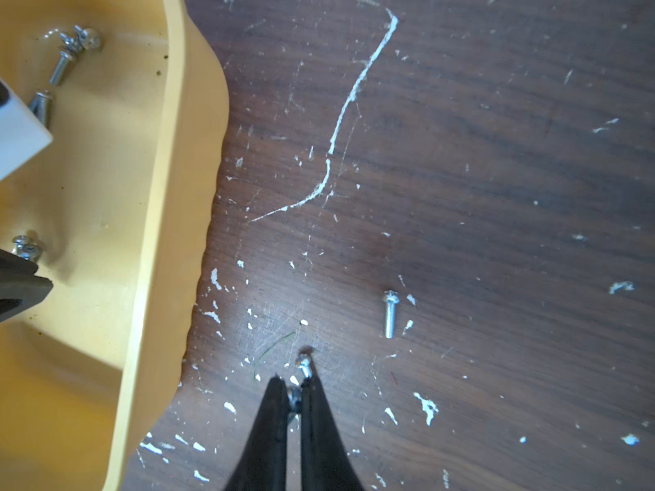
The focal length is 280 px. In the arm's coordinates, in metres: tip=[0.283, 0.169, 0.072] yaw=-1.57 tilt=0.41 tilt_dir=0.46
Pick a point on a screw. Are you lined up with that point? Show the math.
Screw: pixel (305, 363)
Where the gripper would land: (311, 323)
Offset right in the picture ≈ -0.003 m
Offset up in the picture ≈ -0.021 m
Picture right, in the arm's axes = (cos(yaw), sin(yaw)) = (cos(-1.57), sin(-1.57)) = (0.001, -1.000)
Picture up, in the arm's axes = (-sin(yaw), cos(yaw)) = (1.000, 0.001)
Move = offset right × picture right + offset up × picture up = -0.003 × (0.001, -1.000) + (-0.021) × (1.000, 0.001) = (-0.021, 0.003) m
New position = tip + move = (0.283, 0.169) + (-0.021, 0.003) = (0.262, 0.172) m
Length of the move = √((-0.021)² + 0.003²) = 0.021 m
Lined up (within 0.02 m)? 0.021 ≥ 0.02, so no
